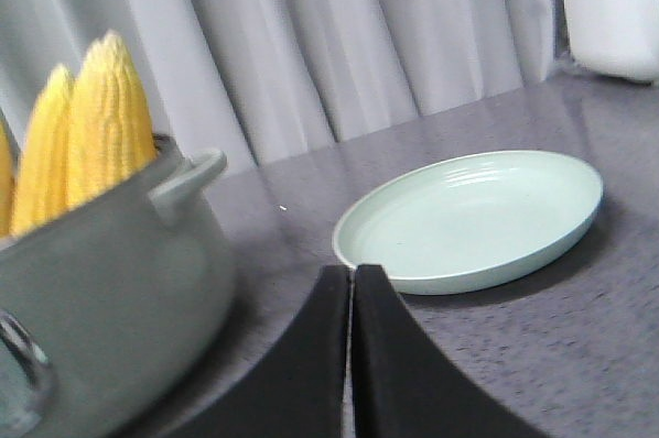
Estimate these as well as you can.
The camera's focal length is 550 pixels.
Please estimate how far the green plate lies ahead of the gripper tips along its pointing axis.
Roughly 28.0 centimetres ahead of the tips.
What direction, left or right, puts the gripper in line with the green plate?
Easy: right.
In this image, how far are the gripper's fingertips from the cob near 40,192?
Estimated at 39.1 centimetres.
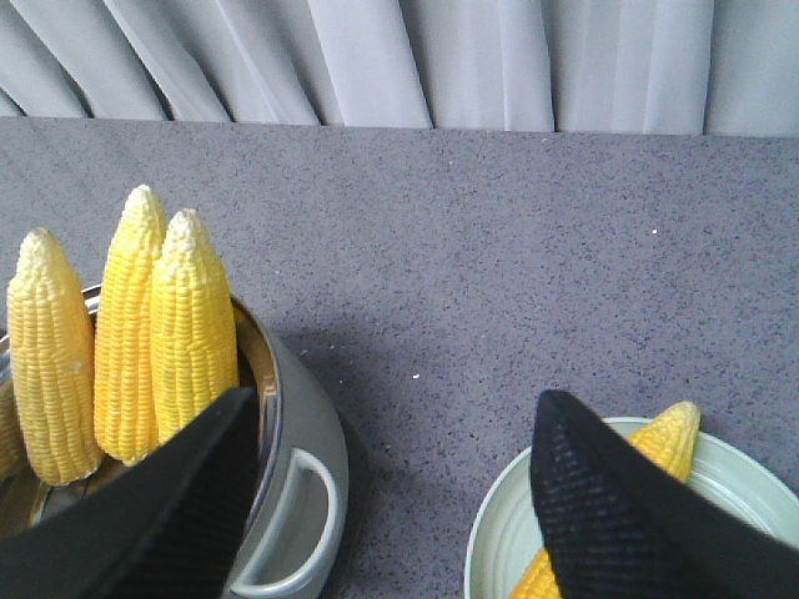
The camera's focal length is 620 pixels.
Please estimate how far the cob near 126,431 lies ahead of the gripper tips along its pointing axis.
Roughly 23.1 centimetres ahead of the tips.
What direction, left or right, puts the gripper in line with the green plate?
Easy: right.
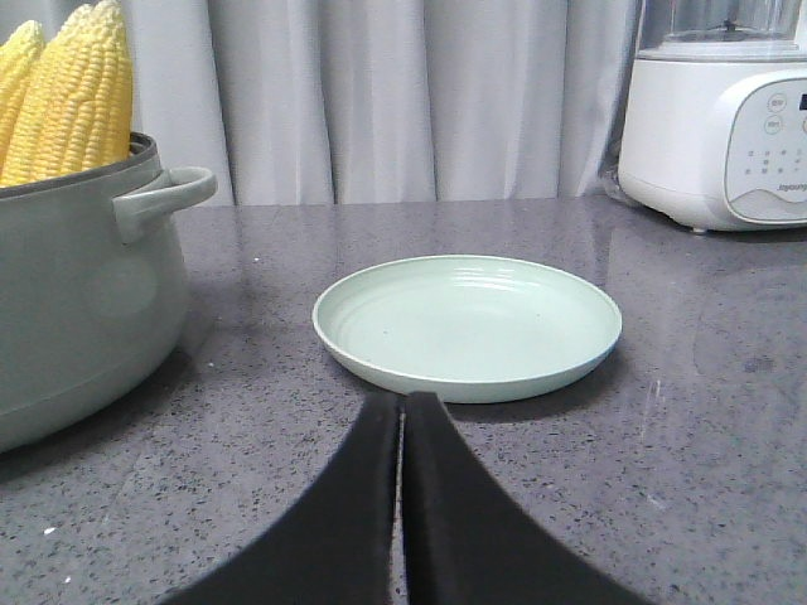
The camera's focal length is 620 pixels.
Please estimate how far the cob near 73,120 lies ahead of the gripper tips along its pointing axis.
Roughly 26.6 centimetres ahead of the tips.
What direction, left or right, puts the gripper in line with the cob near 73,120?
Easy: left.
